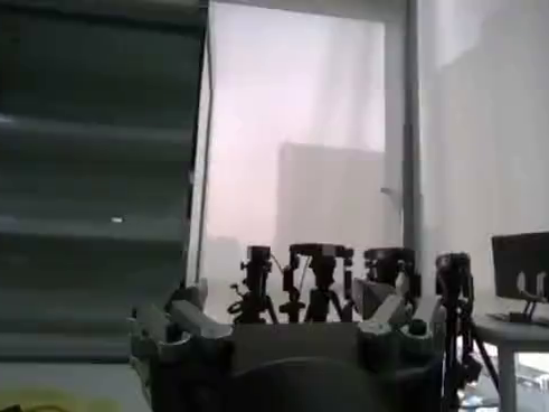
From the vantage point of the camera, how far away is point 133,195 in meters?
1.58

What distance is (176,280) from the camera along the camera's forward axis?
60.11 inches

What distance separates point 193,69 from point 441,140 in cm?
136.4

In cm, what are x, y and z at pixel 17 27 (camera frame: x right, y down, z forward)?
(-93.9, -65.0, 135.4)

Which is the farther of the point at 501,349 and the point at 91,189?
the point at 91,189

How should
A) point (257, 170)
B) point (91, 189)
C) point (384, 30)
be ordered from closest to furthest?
1. point (91, 189)
2. point (257, 170)
3. point (384, 30)

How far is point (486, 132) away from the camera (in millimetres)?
2085

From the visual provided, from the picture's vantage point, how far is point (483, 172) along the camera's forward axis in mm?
2047

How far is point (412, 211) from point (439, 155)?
1.224ft

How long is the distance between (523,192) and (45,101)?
2459mm

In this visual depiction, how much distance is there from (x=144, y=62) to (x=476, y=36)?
6.158 feet

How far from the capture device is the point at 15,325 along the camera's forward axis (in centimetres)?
132.0

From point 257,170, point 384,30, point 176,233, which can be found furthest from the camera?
point 384,30

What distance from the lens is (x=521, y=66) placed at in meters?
2.17

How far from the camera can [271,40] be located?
6.592 feet

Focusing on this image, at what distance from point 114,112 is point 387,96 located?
55.40 inches

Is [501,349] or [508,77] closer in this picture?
[501,349]

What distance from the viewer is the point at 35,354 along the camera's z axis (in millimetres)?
1088

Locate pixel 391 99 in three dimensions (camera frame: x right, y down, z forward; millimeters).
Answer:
(650, -590, 2057)

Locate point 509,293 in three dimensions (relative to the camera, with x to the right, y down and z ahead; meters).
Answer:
(1.156, 0.431, 1.799)

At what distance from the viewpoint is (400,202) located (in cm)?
197.5

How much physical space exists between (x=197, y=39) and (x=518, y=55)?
6.266 feet

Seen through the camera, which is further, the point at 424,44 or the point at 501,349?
the point at 424,44
